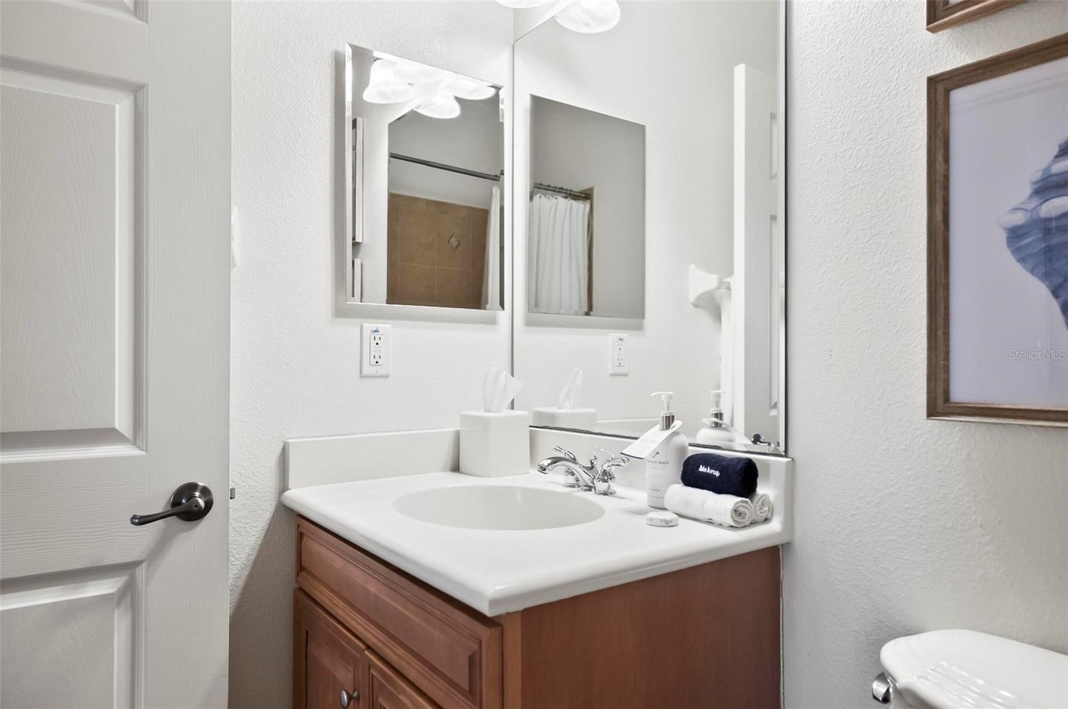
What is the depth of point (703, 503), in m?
1.021
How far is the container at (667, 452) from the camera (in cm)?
114.9
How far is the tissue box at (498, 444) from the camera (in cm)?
149.8
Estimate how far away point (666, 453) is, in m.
1.113
